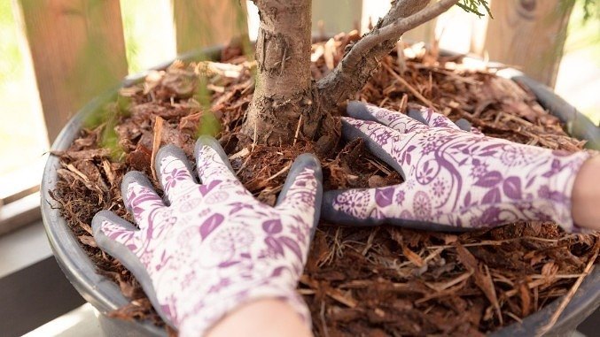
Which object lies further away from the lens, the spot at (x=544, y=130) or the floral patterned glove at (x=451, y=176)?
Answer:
spot at (x=544, y=130)
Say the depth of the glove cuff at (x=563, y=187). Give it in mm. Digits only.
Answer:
751
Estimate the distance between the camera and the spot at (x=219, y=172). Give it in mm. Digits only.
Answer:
835
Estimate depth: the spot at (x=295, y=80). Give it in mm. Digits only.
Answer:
898
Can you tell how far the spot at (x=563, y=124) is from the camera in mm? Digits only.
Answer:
1055
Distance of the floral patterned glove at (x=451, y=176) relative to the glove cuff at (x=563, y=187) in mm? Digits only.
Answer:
97
